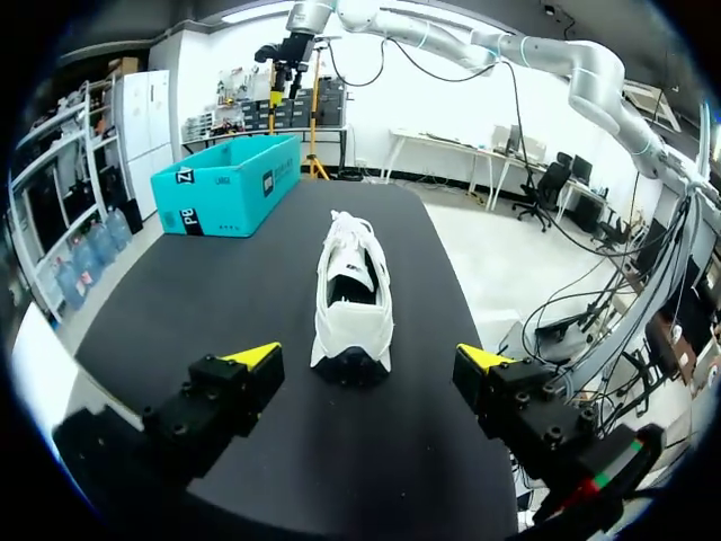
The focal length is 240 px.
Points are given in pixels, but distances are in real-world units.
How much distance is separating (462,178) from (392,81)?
174.4cm

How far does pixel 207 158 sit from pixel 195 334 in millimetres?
595

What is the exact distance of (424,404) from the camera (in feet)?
0.752

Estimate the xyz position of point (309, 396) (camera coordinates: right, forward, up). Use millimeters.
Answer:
(-63, 228, -144)

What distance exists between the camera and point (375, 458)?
0.177 meters

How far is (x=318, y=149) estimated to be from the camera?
9.618 feet

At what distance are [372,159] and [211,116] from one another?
8.085ft

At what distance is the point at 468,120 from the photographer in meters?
2.594

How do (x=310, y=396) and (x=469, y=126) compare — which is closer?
(x=310, y=396)

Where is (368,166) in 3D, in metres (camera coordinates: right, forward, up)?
(0.040, 3.077, 1.360)

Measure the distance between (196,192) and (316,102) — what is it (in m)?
2.273

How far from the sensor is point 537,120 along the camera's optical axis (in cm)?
241.0

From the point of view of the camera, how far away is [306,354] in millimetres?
270

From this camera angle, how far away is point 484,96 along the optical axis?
2.348 meters

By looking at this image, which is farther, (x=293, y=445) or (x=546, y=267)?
(x=546, y=267)

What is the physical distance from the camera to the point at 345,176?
7.942 ft

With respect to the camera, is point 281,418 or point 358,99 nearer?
point 281,418

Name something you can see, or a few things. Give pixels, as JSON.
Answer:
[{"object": "sneaker", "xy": [350, 287]}]
